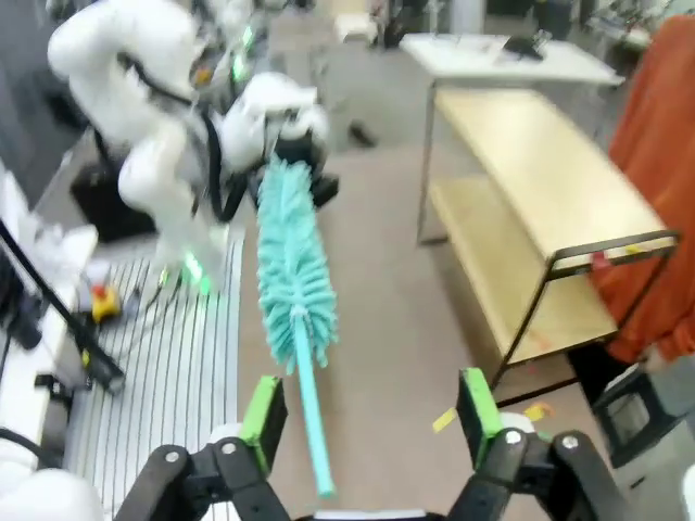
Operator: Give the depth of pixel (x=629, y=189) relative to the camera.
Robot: 35.0 centimeters
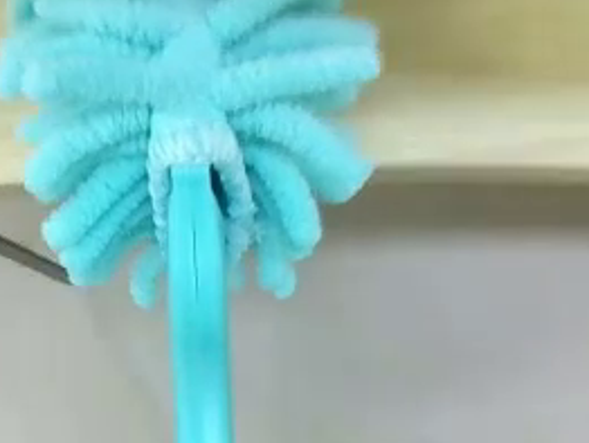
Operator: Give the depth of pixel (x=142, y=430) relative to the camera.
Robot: 34.5 centimeters
